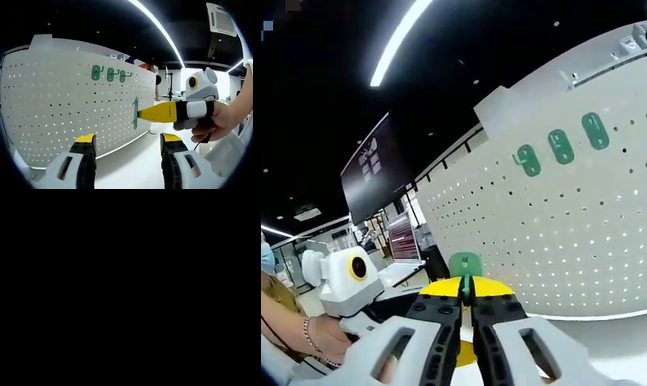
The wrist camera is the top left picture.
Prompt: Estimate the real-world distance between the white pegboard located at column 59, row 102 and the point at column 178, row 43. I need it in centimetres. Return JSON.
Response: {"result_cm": 367.7}

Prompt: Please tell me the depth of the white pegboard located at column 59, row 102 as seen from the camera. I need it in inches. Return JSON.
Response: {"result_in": 6.1}

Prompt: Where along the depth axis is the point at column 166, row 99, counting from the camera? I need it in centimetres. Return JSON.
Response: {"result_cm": 228.4}

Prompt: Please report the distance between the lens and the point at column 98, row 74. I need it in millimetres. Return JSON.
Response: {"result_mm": 227}

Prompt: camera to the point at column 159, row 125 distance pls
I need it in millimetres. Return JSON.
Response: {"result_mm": 598}

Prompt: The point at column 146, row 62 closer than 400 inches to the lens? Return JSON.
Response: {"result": true}

